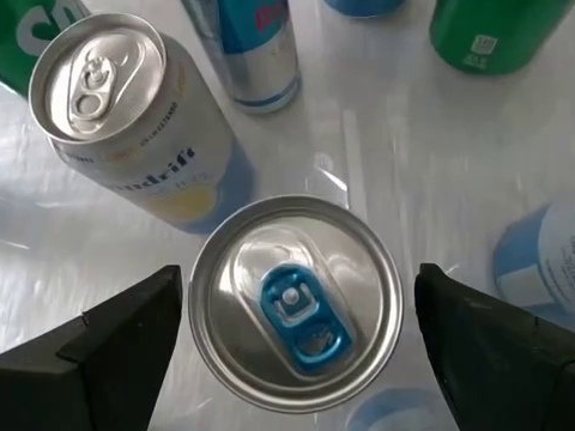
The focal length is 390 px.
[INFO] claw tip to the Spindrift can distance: 85 mm
